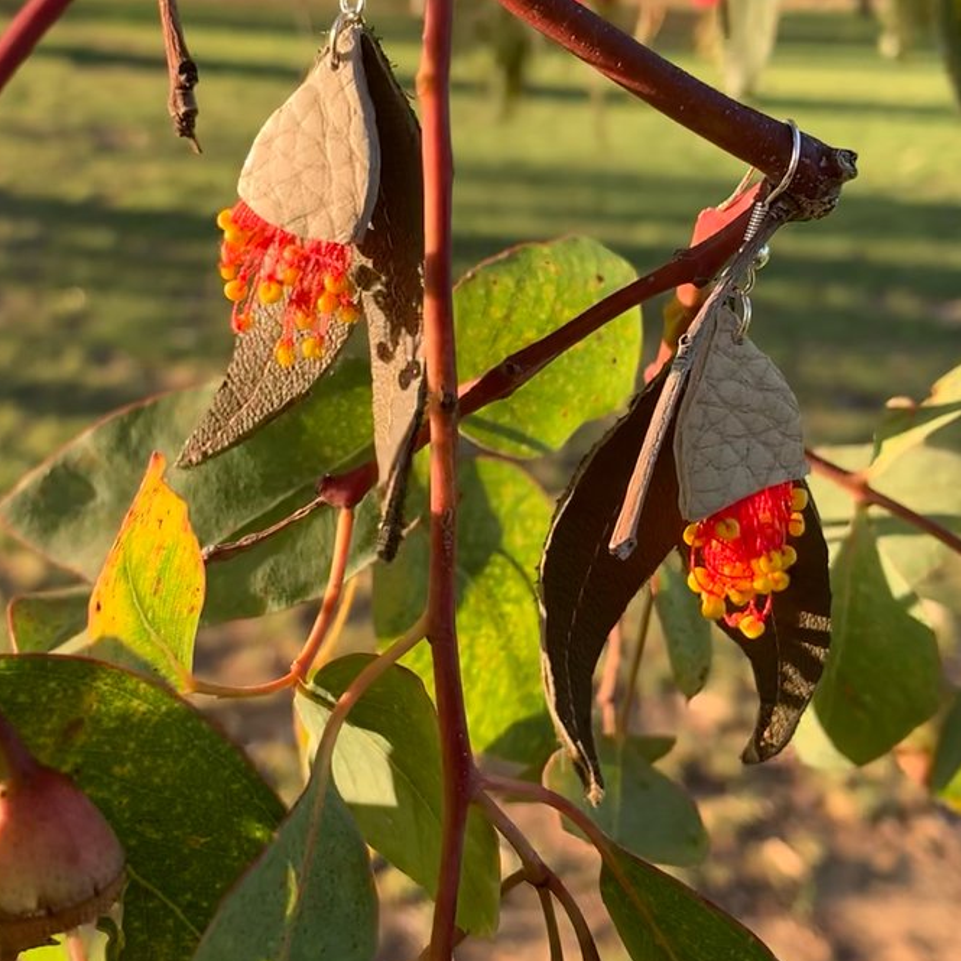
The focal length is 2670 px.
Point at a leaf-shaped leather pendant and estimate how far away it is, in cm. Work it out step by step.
Location: (393, 291)
Opposite edges: (372, 38), (393, 554)
Span in the image = √((393 − 372)² + (554 − 38)²) = 516 px
Actual span ≈ 5.2 cm
Depth = focal length × actual span / span in the image = 2670 × 5.2 / 516 = 26.9 cm
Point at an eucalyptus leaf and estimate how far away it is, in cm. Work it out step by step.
Location: (484, 604)
Opposite edges: (467, 458), (502, 755)
Span in the image = √((502 − 467)² + (755 − 458)²) = 299 px
Actual span ≈ 4.1 cm
Depth = focal length × actual span / span in the image = 2670 × 4.1 / 299 = 36.6 cm
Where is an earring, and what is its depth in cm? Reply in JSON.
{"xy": [328, 246], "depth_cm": 28.9}
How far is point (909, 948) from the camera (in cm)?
80.2
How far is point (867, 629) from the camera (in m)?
0.383
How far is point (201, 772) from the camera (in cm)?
27.3
